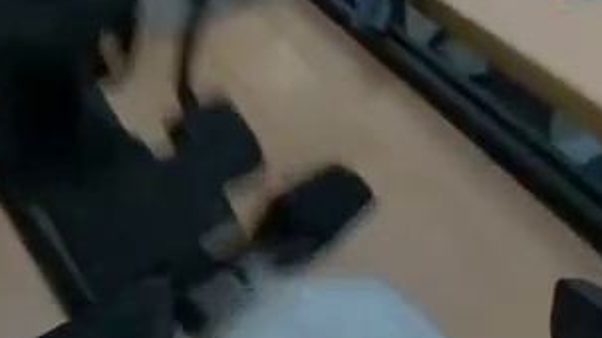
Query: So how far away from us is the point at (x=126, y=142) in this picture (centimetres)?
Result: Approximately 20.8 centimetres
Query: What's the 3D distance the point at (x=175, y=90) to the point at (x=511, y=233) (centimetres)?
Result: Approximately 23.5 centimetres
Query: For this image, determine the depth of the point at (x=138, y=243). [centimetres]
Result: Approximately 19.7 centimetres
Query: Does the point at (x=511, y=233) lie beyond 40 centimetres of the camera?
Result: Nope
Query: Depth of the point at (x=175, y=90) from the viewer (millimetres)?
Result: Approximately 430 millimetres
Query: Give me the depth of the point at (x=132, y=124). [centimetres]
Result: Approximately 41.9 centimetres
